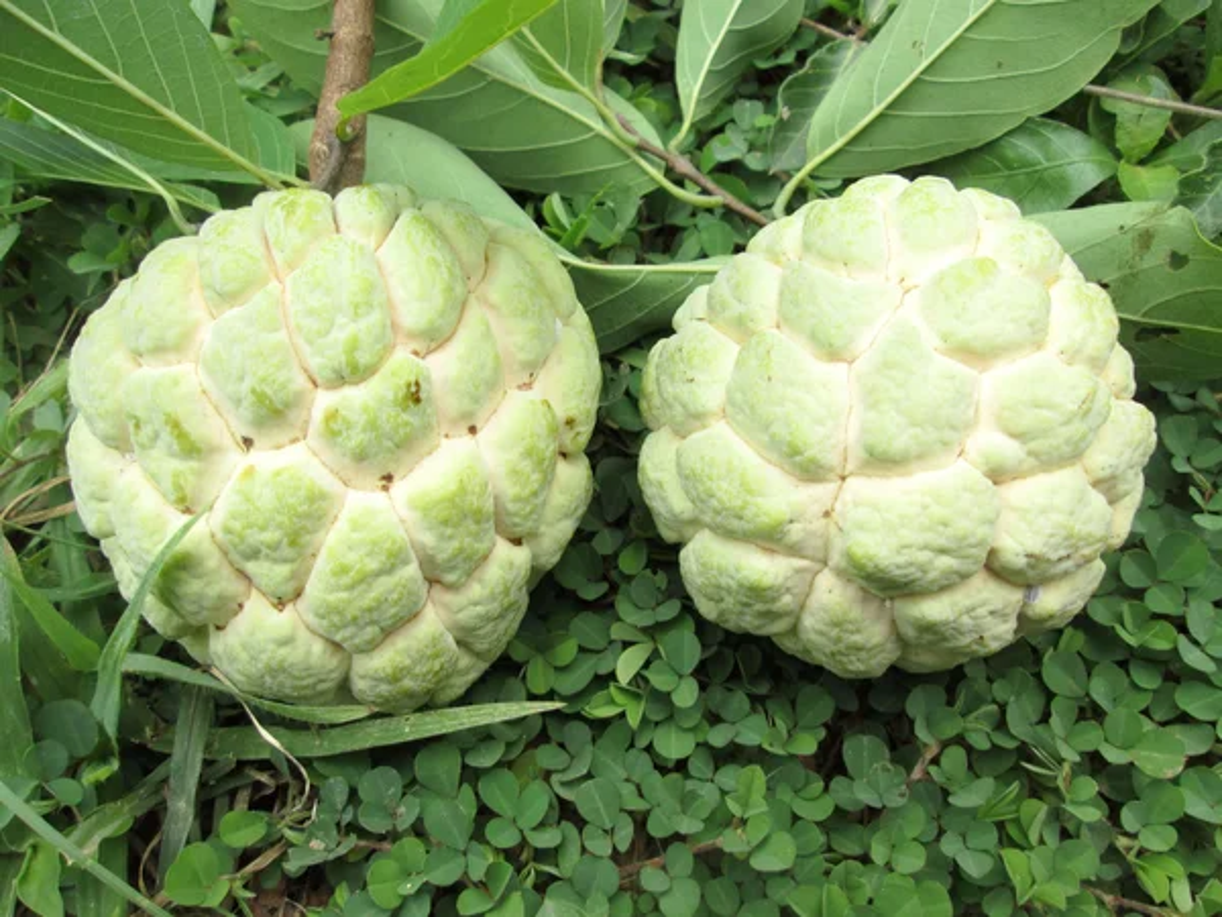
Which of the two, the brown twig at pixel (x=693, y=174) or the grass blade at pixel (x=359, y=734), is further from the camera? -> I'd go with the brown twig.
What's the actual width across the pale green sugar apple at pixel (x=337, y=439)? -> About 8.3cm across.
If I drew a straight line from the brown twig at pixel (x=693, y=174) to the grass blade at pixel (x=359, y=734), how long would it be? -> Looks like 12.6cm.
Identify the one closer to the camera: the large green leaf at pixel (x=469, y=184) or the pale green sugar apple at pixel (x=337, y=439). -> The pale green sugar apple is closest.
